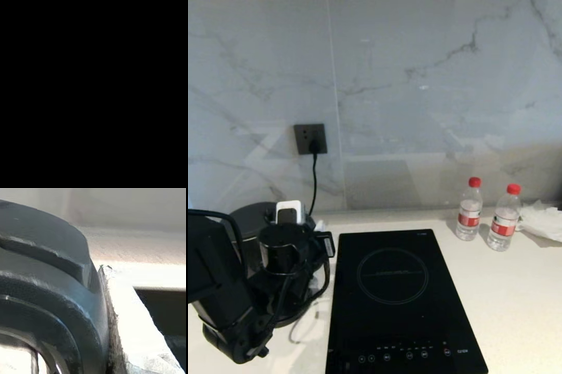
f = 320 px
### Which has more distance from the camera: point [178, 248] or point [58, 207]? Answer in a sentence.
Between point [178, 248] and point [58, 207], the one that lies farther from the camera is point [178, 248].

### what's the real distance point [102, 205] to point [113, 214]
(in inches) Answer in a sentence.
Taking depth into account, point [102, 205] and point [113, 214] are 0.8 inches apart.

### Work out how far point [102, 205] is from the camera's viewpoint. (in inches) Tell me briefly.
The distance between the lens and point [102, 205] is 16.7 inches.

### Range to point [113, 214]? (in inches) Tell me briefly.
Point [113, 214] appears at a camera distance of 17.3 inches.

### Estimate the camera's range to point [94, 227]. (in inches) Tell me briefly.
Point [94, 227] is at a depth of 17.6 inches.

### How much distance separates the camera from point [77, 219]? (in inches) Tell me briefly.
The photo places point [77, 219] at a depth of 17.0 inches.

